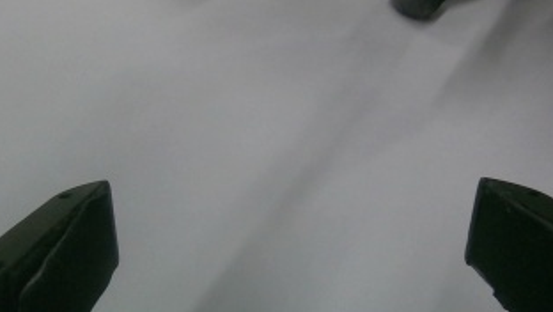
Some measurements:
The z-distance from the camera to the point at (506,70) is 9.9 in.
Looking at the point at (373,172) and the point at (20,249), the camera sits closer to the point at (20,249).
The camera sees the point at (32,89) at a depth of 8.0 in.
